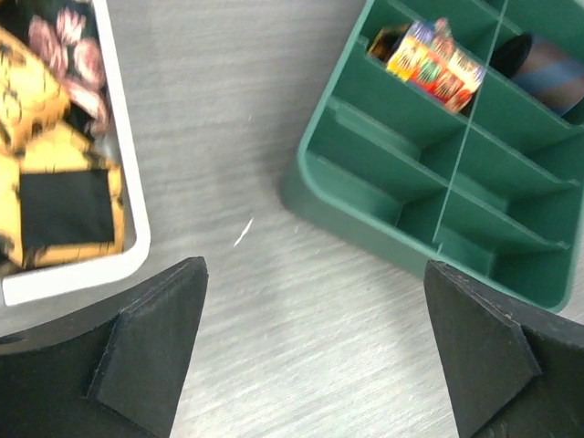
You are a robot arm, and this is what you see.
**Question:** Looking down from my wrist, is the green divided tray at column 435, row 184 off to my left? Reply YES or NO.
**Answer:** NO

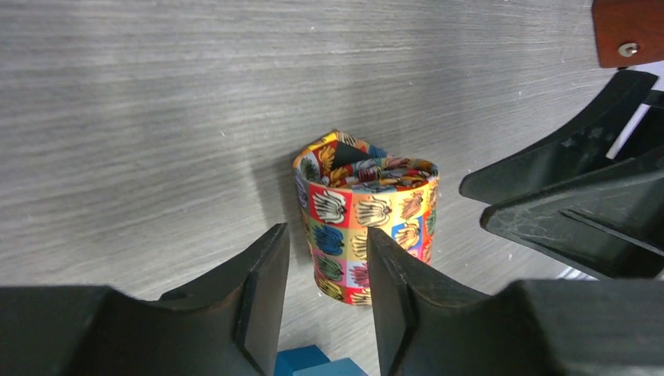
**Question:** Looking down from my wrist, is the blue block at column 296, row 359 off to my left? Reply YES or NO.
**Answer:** YES

